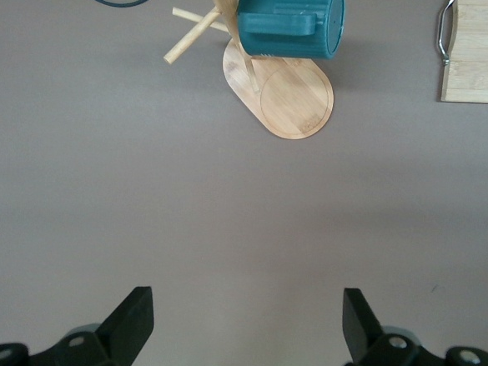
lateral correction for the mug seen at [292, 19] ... Right
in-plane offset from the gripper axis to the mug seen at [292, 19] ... Right: 0.033 m and up: 0.205 m
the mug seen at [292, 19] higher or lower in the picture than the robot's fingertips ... Higher
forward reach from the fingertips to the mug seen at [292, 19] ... 0.157 m
